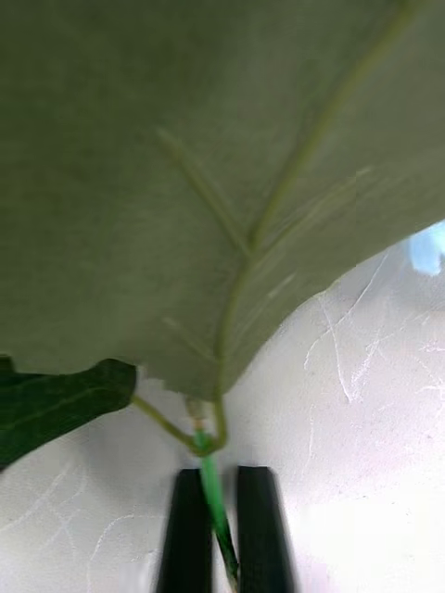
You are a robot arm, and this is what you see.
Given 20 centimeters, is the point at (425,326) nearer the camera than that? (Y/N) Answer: Y
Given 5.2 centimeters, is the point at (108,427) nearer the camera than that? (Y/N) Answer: N
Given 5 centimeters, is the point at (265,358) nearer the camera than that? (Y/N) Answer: N
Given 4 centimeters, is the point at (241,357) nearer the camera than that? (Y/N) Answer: N
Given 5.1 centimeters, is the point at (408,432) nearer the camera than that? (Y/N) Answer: N
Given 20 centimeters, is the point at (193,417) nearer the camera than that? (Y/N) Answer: Y
